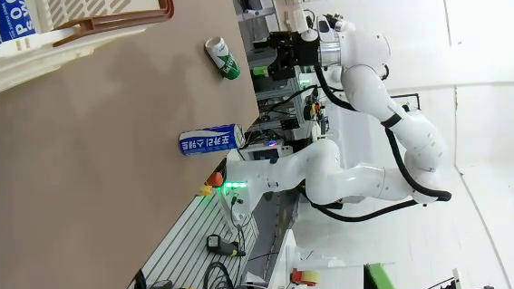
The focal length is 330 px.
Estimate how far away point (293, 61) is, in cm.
75.1
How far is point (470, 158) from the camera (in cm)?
354.4
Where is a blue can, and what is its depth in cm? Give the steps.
Location: (222, 138)
Edges: (209, 128), (213, 151)
Span in pixels = √((213 − 209)² + (151 − 128)²) = 23 px
Actual span ≈ 4.9 cm
Distance = focal length × actual span / span in pixels = 330 × 4.9 / 23 = 70.3 cm
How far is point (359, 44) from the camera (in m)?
0.73
